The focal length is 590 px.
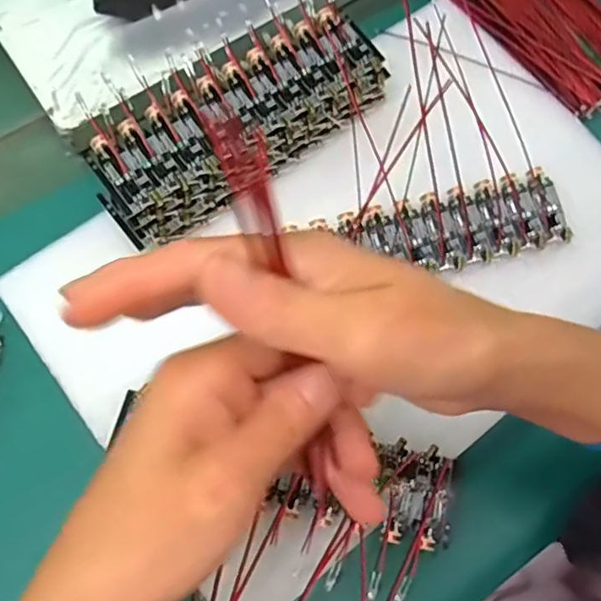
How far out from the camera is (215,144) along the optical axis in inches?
12.50

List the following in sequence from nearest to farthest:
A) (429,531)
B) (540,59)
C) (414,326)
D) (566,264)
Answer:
(414,326) < (429,531) < (566,264) < (540,59)

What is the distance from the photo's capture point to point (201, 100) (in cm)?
32.4

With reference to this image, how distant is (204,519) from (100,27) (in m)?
0.32

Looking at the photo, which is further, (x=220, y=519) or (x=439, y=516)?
(x=439, y=516)

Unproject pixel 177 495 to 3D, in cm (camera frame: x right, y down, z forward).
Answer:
(-3.2, 5.1, 16.0)

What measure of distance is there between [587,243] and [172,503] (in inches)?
10.14

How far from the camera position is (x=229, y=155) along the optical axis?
318 millimetres

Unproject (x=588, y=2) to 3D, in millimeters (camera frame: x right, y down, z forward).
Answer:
(190, -196, 376)

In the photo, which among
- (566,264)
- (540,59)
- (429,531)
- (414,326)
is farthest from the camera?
(540,59)

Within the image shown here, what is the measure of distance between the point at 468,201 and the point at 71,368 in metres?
0.23

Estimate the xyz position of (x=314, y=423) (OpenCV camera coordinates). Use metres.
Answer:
(0.005, 0.038, 0.184)

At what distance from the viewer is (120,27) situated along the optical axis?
0.37 meters

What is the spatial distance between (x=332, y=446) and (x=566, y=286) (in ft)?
0.58

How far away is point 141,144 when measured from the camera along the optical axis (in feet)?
1.03

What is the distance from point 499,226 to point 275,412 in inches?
7.67

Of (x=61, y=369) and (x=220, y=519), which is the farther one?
(x=61, y=369)

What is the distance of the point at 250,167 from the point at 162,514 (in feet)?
0.69

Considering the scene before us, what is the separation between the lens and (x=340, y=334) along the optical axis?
157 millimetres

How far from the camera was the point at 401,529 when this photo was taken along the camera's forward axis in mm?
268

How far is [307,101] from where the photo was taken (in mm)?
324

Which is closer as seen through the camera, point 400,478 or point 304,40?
point 400,478

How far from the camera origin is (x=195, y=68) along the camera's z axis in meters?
0.33
